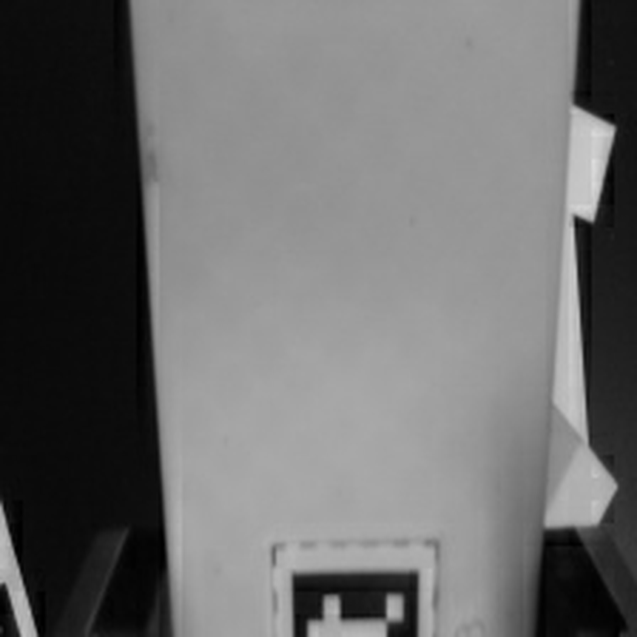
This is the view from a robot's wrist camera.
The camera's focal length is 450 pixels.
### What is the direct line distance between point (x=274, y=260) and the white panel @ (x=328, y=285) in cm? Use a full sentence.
A string stretched from point (x=274, y=260) to the white panel @ (x=328, y=285) would measure 0.8 centimeters.

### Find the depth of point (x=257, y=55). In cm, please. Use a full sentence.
Measured from the camera, point (x=257, y=55) is 6.3 centimeters away.

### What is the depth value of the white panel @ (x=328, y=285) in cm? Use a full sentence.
The depth at the white panel @ (x=328, y=285) is 6.7 centimeters.

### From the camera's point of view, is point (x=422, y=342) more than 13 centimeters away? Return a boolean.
false

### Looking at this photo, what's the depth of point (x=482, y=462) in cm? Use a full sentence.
Looking through the camera, point (x=482, y=462) is about 7.1 centimeters away.

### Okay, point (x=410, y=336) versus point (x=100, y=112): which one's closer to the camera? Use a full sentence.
For point (x=410, y=336) versus point (x=100, y=112), closer to the camera is point (x=410, y=336).

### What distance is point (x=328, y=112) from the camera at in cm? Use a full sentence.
The estimated depth of point (x=328, y=112) from the camera is 6.4 centimeters.

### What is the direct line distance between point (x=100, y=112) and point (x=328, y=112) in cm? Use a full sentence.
A string stretched from point (x=100, y=112) to point (x=328, y=112) would measure 21.0 centimeters.

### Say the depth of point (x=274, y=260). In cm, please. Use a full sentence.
Point (x=274, y=260) has a depth from the camera of 6.6 centimeters.

